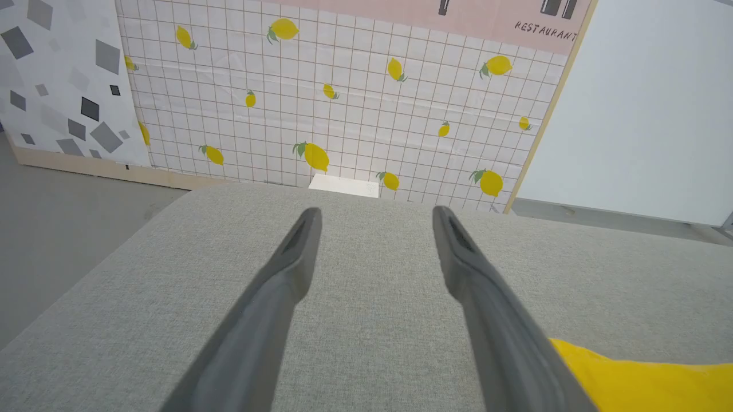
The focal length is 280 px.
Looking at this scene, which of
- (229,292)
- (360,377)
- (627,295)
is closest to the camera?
(360,377)

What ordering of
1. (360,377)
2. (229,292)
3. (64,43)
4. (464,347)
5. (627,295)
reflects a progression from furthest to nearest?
(64,43)
(627,295)
(229,292)
(464,347)
(360,377)

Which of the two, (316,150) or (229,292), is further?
(316,150)

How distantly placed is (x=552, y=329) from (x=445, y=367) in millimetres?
116

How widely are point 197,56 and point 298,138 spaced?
1.180 feet

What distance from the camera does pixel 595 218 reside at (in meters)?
1.203

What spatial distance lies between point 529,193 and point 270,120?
41.24 inches

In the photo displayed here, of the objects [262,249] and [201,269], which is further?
[262,249]

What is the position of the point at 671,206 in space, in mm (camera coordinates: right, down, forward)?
(1346, 50, 1162)

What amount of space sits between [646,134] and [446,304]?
129.5 cm

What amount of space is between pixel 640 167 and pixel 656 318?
116.9 centimetres

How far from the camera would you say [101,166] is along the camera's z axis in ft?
3.251

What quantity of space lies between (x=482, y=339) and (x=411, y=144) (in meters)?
0.852

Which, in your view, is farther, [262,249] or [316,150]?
[316,150]

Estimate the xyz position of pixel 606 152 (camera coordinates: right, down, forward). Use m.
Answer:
(0.939, -0.168, 1.056)

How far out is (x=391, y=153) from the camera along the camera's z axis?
0.905m

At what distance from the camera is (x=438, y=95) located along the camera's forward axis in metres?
0.814

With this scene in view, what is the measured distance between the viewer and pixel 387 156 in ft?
2.992

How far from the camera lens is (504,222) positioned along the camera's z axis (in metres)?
0.419

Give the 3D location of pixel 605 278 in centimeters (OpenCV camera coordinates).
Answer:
(28.3, 9.8, 31.8)

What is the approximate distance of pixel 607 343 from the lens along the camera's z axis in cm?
23.8

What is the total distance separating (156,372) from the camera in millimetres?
182

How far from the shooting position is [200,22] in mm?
737
